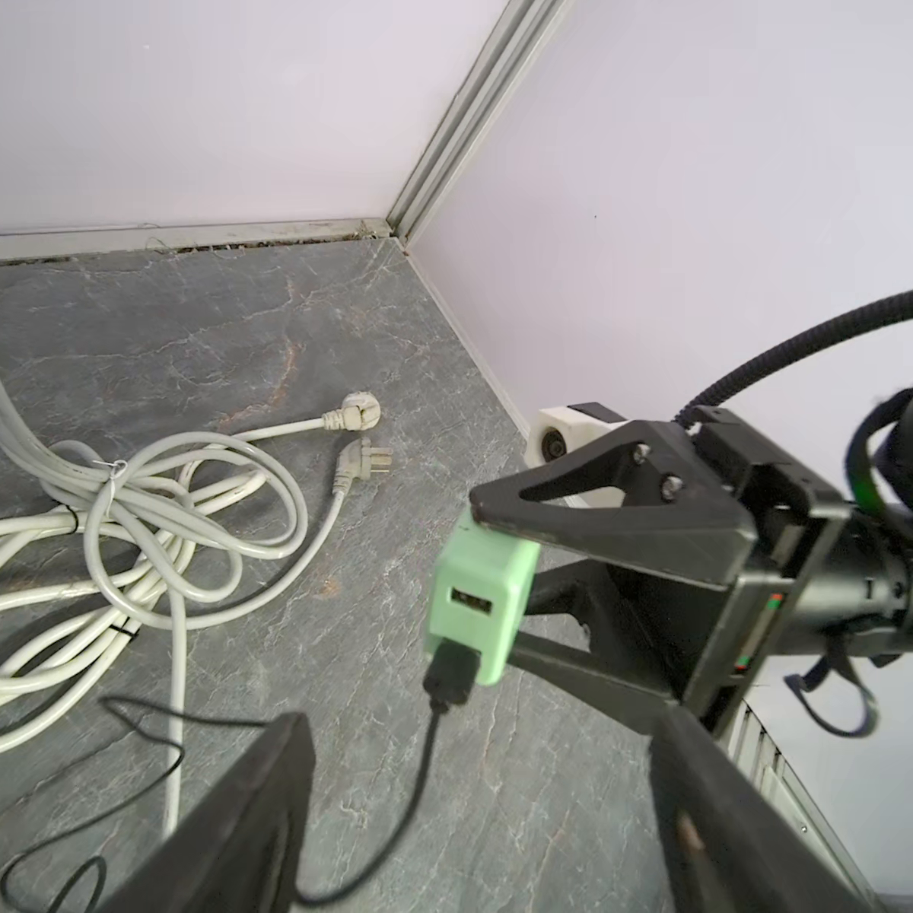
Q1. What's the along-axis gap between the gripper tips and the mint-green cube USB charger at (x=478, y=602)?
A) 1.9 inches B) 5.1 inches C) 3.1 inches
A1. A

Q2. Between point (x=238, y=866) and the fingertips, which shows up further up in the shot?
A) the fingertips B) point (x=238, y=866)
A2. A

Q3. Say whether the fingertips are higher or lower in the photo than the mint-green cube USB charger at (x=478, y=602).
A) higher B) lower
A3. B

